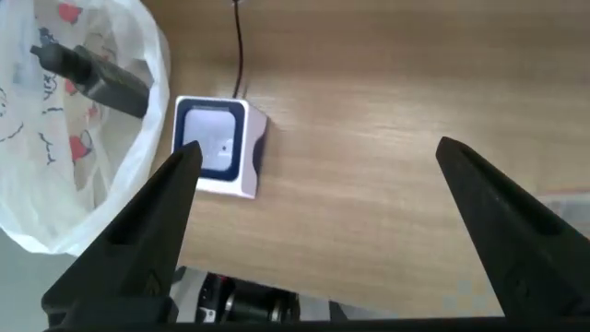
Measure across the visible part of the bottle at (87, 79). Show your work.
Physical size ≈ 4.9 cm
Edges: (81, 92), (100, 58)
Size in pixels = √((100 - 81)² + (92 - 58)²) = 39 px
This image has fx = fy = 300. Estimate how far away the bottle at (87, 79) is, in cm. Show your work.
Depth = focal length · physical size / size in pixels = 300 · 4.9 / 39 = 37.7 cm
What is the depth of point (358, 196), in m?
0.36
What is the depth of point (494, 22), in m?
0.36
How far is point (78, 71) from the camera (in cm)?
34.1
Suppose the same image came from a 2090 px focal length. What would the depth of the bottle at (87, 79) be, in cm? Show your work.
Depth = focal length · physical size / size in pixels = 2090 · 4.9 / 39 = 262.6 cm
